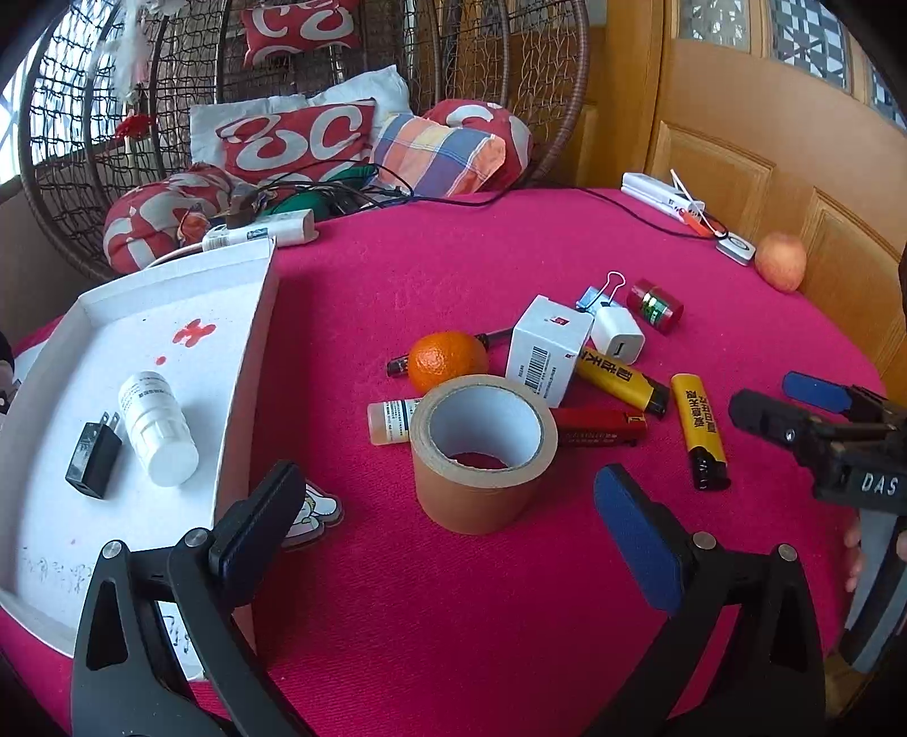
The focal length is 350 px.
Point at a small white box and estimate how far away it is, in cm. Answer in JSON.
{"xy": [549, 334], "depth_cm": 15.3}
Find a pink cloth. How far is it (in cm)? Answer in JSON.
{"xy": [398, 625], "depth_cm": 10.7}
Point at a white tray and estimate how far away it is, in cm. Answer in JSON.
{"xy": [219, 405], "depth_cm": 17.5}
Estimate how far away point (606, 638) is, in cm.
9.9
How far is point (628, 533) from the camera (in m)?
0.080
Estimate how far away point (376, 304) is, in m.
0.250
